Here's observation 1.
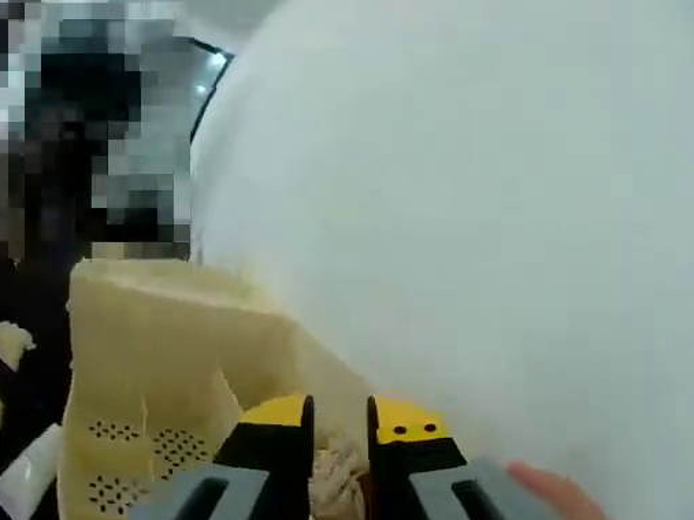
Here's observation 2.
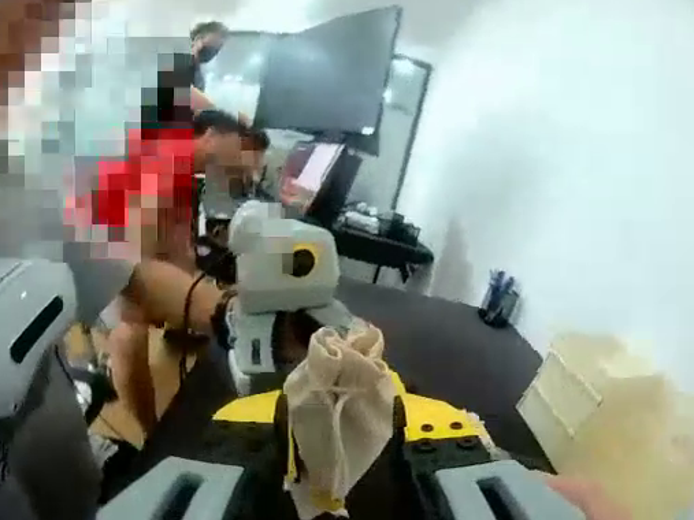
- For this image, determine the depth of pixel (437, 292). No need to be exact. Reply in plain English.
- Relative to the camera, pixel (437, 292) sits at a depth of 133 cm.
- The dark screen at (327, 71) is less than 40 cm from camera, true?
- No
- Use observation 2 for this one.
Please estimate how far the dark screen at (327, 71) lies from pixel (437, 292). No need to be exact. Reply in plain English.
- A straight line from the dark screen at (327, 71) to pixel (437, 292) would be 105 cm long.
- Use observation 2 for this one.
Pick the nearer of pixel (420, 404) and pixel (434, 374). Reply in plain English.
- In the depth comparison of pixel (420, 404) and pixel (434, 374), the closer one is pixel (420, 404).
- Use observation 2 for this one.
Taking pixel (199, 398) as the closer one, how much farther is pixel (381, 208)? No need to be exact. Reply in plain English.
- The range offset of pixel (381, 208) beyond pixel (199, 398) is 236 cm.
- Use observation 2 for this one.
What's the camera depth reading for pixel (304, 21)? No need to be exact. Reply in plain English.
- The distance between the lens and pixel (304, 21) is 192 cm.
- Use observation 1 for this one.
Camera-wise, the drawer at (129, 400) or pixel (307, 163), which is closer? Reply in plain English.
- Between the drawer at (129, 400) and pixel (307, 163), the one closer to the camera is the drawer at (129, 400).
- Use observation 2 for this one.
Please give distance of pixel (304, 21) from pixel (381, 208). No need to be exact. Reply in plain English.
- From pixel (304, 21) to pixel (381, 208) it is 194 cm.
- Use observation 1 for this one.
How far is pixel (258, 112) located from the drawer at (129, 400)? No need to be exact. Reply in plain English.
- The vector from pixel (258, 112) to the drawer at (129, 400) has a length of 67 cm.
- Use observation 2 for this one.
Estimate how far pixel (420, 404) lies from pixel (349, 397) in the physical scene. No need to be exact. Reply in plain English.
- Measured point to point, pixel (349, 397) and pixel (420, 404) are 3 cm apart.
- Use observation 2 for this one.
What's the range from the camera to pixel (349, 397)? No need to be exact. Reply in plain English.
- In camera coordinates, pixel (349, 397) has a depth of 11 cm.
